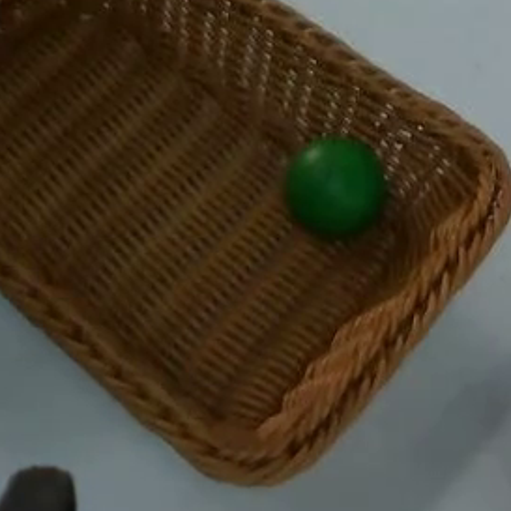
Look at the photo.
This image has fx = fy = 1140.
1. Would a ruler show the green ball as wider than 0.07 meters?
No
